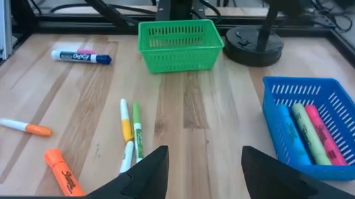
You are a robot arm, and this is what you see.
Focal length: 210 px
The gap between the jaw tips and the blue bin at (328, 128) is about 287 millimeters.
